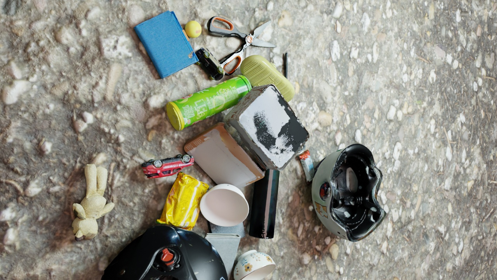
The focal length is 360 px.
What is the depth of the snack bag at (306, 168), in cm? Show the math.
Opposite edges: (302, 151), (312, 180)
Physical size ~ 9.1 cm
Size in the image = sqrt((312 - 302)**2 + (180 - 151)**2) = 31 px
Distance from the camera = focal length * physical size / size in the image = 360 * 9.1 / 31 = 105.7 cm
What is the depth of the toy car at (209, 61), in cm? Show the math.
Opposite edges: (197, 50), (221, 78)
Physical size ~ 9.3 cm
Size in the image = sqrt((221 - 197)**2 + (78 - 50)**2) = 37 px
Distance from the camera = focal length * physical size / size in the image = 360 * 9.3 / 37 = 90.5 cm
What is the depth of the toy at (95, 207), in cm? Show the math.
Opposite edges: (103, 167), (79, 240)
Physical size ~ 16.1 cm
Size in the image = sqrt((103 - 79)**2 + (240 - 167)**2) = 77 px
Distance from the camera = focal length * physical size / size in the image = 360 * 16.1 / 77 = 75.3 cm
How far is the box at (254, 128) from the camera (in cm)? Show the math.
Opposite edges: (209, 177), (291, 108)
Physical size ~ 25.7 cm
Size in the image = sqrt((291 - 209)**2 + (177 - 108)**2) = 107 px
Distance from the camera = focal length * physical size / size in the image = 360 * 25.7 / 107 = 86.5 cm
